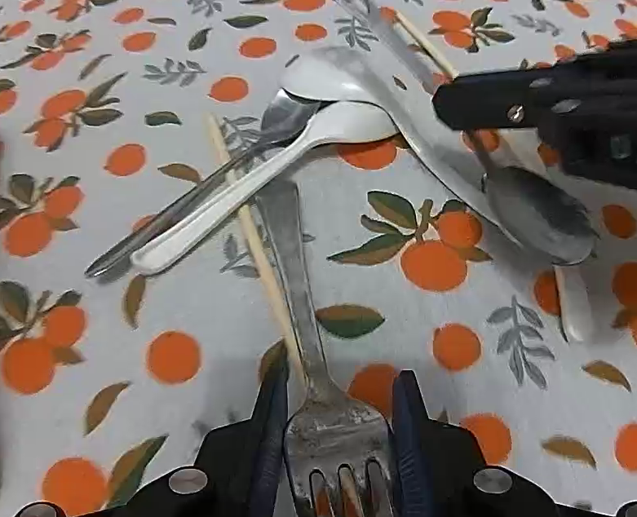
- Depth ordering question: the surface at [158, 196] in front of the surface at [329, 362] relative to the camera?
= no
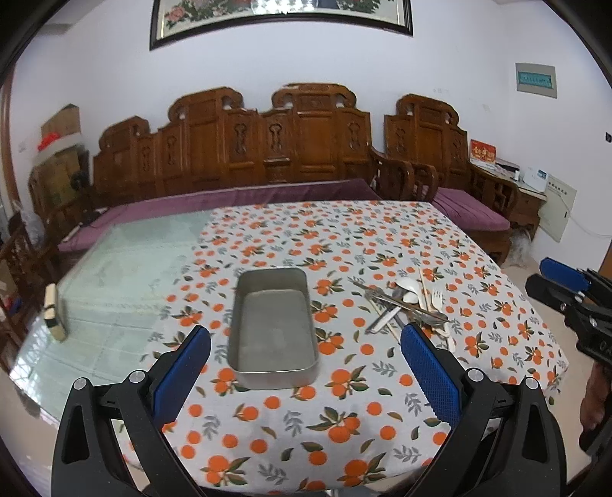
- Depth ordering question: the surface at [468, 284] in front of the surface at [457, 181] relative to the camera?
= yes
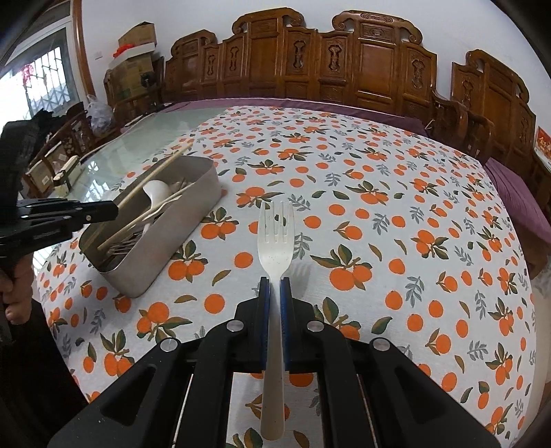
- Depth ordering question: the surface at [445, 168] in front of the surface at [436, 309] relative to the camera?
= no
